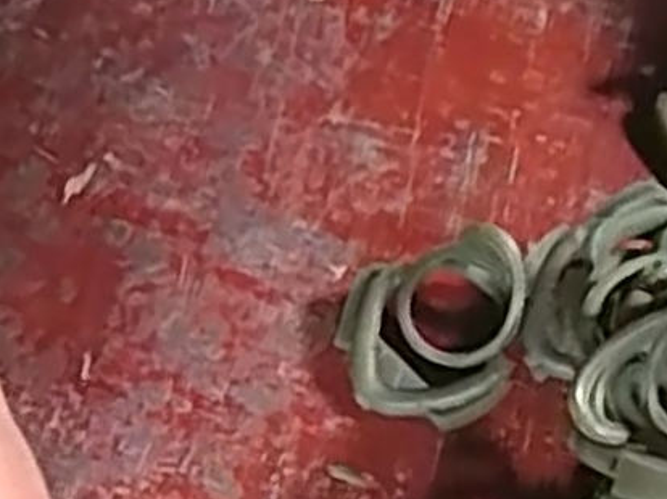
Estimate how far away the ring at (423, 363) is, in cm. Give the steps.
Endpoints: (463, 230), (463, 426)
True span ≈ 3.7 cm
Span in the image = 426 - 230 = 196 px
Focal length ≈ 1180 px
Depth = focal length × true span / span in the image = 1180 × 3.7 / 196 = 22.3 cm
